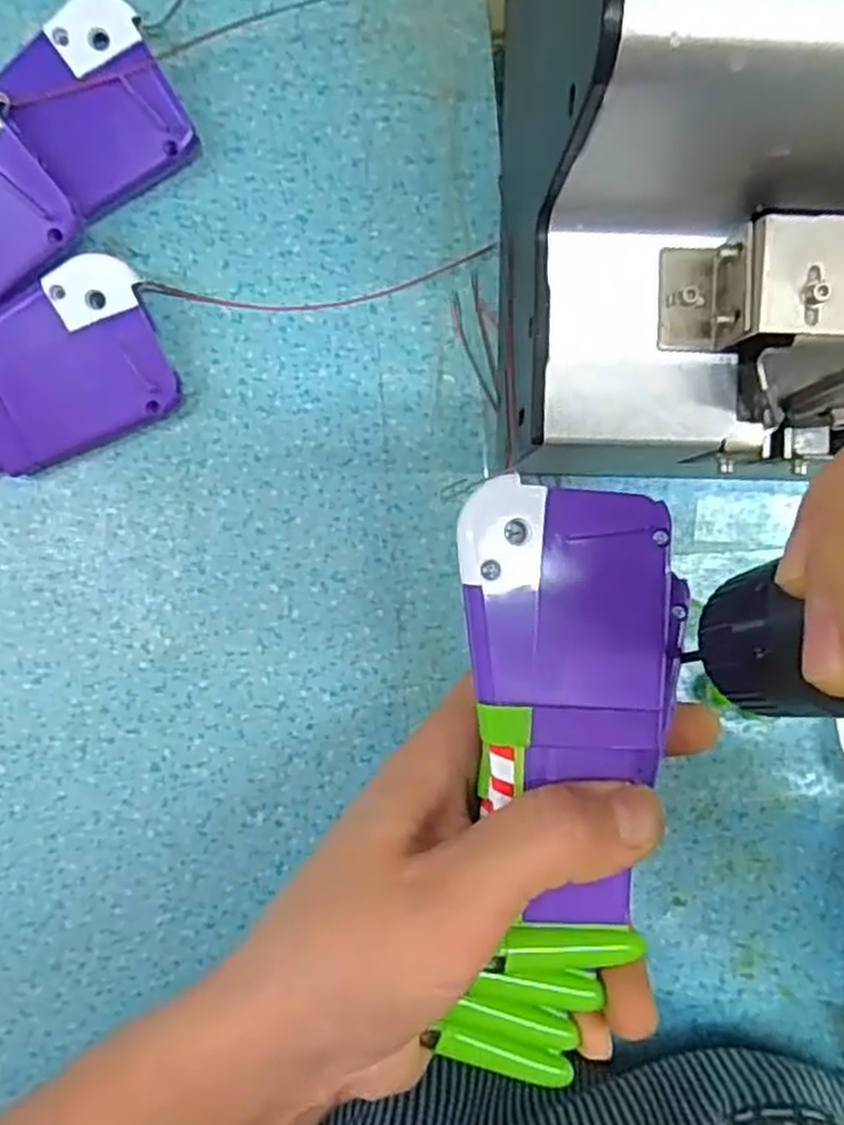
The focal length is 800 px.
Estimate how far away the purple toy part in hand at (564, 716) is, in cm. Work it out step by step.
Opposite edges: (575, 488), (552, 1089)
Real size: about 15.0 cm
Apparent size = sqrt((575 - 552)^2 + (1089 - 488)^2) = 601 px
Distance = focal length * real size / apparent size = 800 * 15.0 / 601 = 20.0 cm
